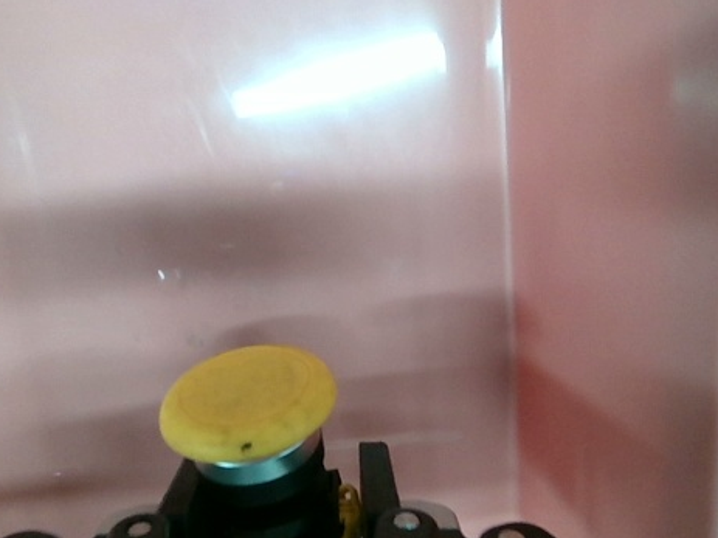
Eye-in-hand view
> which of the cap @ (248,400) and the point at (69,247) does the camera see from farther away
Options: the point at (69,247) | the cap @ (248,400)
the point at (69,247)
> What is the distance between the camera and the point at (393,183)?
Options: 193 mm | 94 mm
193 mm
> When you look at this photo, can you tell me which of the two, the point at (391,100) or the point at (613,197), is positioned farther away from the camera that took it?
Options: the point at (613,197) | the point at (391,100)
the point at (391,100)
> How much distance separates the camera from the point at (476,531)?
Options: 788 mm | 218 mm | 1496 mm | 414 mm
218 mm
